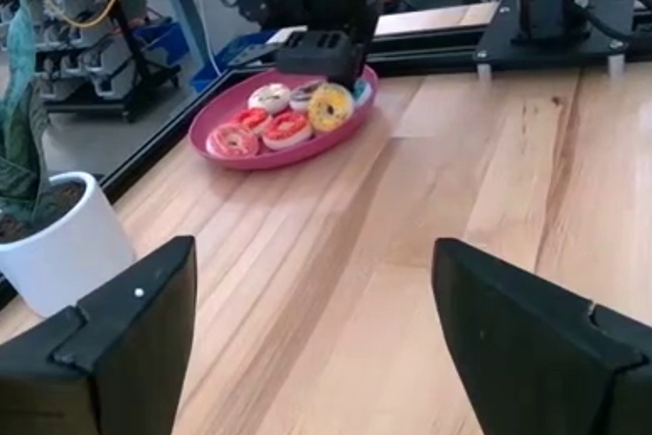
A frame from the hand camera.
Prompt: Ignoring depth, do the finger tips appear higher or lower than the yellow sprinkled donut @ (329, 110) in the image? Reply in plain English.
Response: The finger tips are lower in the image.

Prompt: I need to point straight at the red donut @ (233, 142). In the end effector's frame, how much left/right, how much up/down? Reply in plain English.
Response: The sideways and vertical offset from the gripper's axis to the red donut @ (233, 142) is 46 millimetres to the left and 98 millimetres down.

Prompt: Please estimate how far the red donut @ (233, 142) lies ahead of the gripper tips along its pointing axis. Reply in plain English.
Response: The approach depth from the fingertips to the red donut @ (233, 142) is about 411 millimetres.

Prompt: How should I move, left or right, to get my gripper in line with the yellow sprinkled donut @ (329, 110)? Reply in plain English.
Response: Horizontally, the yellow sprinkled donut @ (329, 110) is offset from the gripper to the right.

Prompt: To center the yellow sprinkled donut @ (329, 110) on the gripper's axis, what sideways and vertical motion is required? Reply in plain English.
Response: The in-plane displacement from the gripper axis to the yellow sprinkled donut @ (329, 110) amounts to 45 millimetres to the right and 65 millimetres down.

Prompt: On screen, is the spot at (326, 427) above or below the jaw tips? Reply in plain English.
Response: In the frame, the spot at (326, 427) is below the jaw tips.

